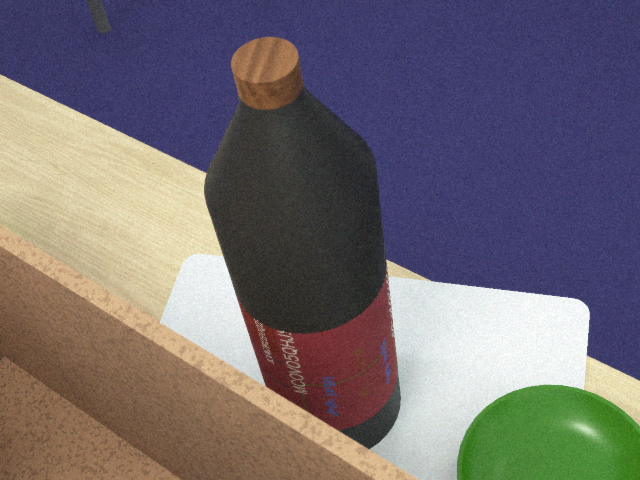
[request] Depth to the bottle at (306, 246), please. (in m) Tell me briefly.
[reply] Looks like 0.461 m.
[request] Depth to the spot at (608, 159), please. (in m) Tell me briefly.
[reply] Looks like 1.629 m.
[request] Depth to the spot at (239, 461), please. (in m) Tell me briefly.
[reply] Looks like 0.512 m.
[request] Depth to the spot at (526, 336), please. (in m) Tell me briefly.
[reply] Looks like 0.681 m.
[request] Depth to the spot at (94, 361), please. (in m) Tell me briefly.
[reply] Looks like 0.552 m.
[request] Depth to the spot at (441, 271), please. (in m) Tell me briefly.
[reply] Looks like 1.528 m.
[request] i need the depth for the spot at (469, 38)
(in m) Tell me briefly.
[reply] Looks like 1.854 m.
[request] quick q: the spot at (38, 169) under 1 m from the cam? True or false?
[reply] True
